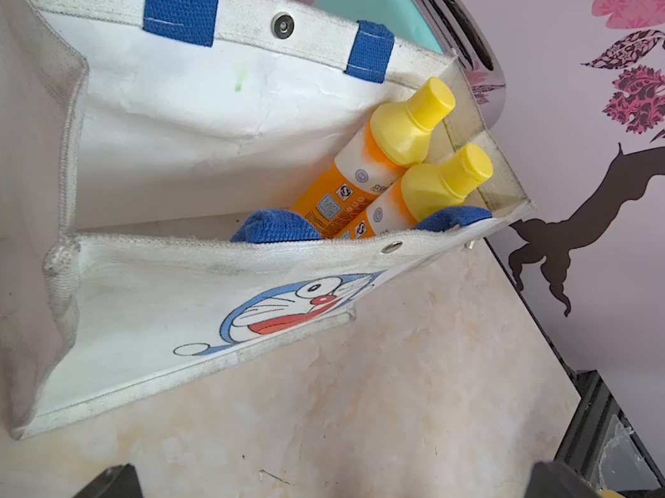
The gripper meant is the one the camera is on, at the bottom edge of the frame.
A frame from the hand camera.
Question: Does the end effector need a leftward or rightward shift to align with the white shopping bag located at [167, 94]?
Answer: left

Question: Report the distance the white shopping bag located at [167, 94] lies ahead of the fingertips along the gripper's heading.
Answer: roughly 20.2 cm

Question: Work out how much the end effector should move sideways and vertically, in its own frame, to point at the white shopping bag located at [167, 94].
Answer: left by 9.6 cm, up by 5.2 cm

